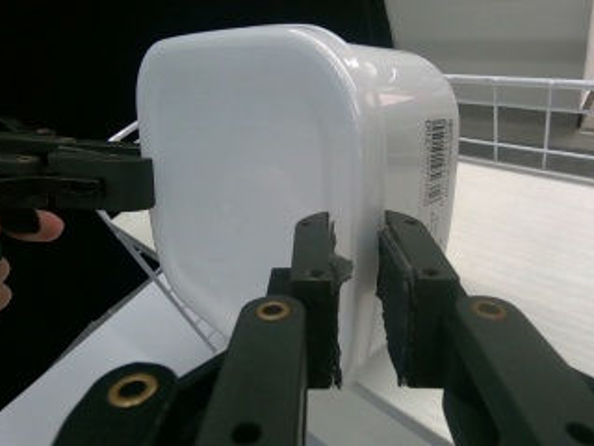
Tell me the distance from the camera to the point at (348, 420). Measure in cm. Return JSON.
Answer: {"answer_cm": 33.3}
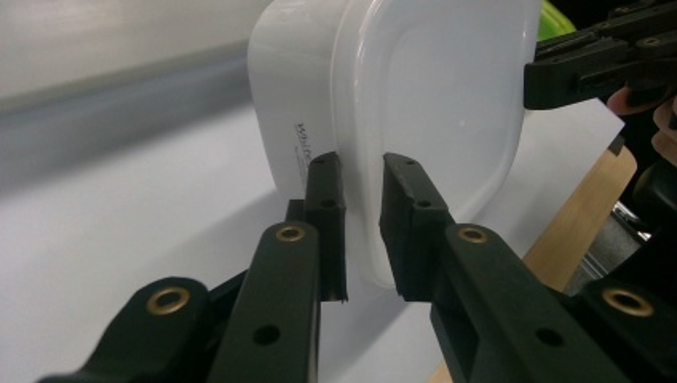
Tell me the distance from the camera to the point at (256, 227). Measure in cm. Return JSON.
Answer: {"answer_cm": 19.7}
